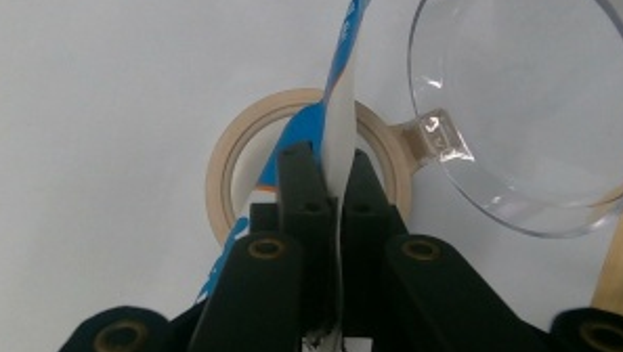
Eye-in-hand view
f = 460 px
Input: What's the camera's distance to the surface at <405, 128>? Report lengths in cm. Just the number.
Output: 18.1
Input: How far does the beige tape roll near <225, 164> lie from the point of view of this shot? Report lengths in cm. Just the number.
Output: 17.3
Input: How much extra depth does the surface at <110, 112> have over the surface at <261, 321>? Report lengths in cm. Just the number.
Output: 20.1
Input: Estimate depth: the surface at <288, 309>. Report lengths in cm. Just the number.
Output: 6.3
